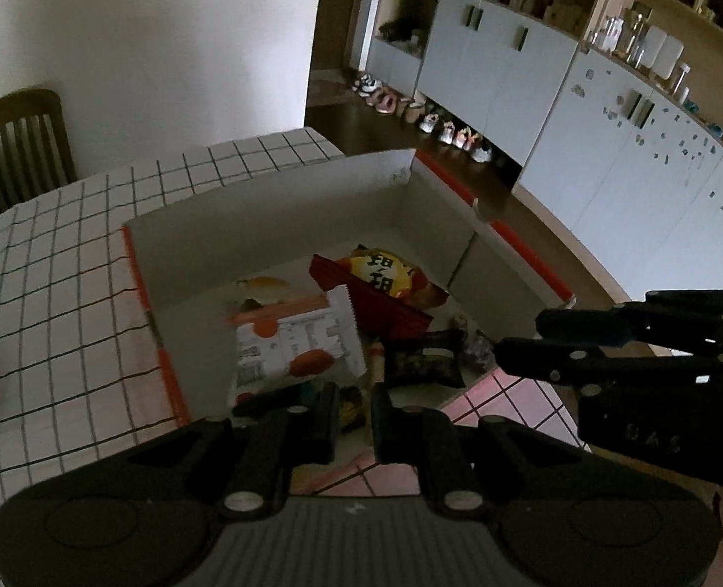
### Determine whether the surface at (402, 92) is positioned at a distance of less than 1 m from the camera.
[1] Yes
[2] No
2

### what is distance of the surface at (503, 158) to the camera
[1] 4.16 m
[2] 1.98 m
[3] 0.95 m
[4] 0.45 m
2

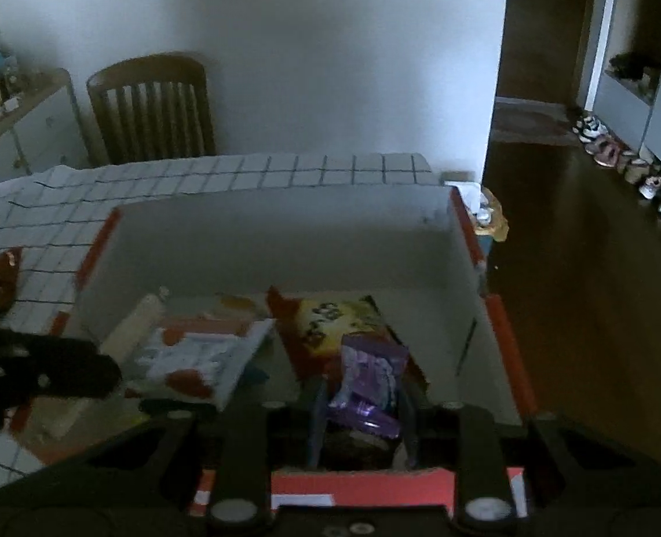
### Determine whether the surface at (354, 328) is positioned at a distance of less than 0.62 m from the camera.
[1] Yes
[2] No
1

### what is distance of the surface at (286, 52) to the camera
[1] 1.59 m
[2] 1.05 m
2

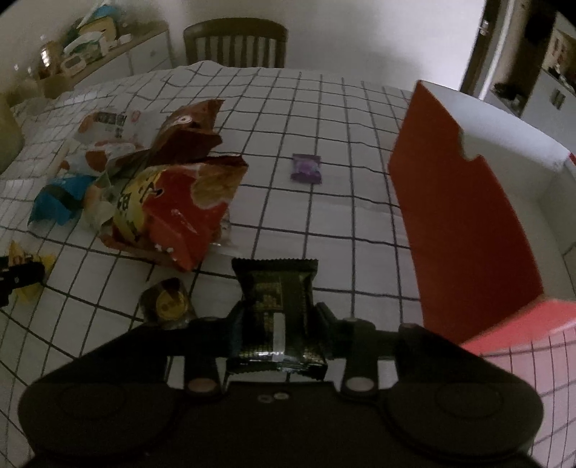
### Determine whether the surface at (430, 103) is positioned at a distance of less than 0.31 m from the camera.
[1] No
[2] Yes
2

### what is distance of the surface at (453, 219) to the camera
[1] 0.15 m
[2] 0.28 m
1

